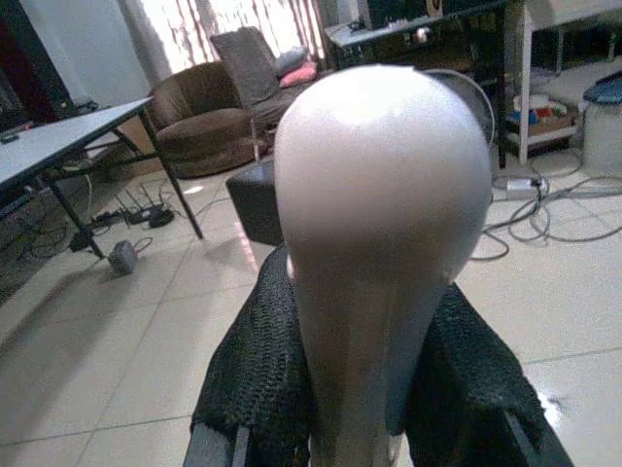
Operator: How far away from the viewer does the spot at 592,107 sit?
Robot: ~130.6 cm
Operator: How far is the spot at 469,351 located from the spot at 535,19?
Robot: ~165.6 cm
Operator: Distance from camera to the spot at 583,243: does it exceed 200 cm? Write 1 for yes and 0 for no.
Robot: 0
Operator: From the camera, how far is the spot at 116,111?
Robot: ~131.8 cm
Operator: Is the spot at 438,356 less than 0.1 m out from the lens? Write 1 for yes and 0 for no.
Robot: 1
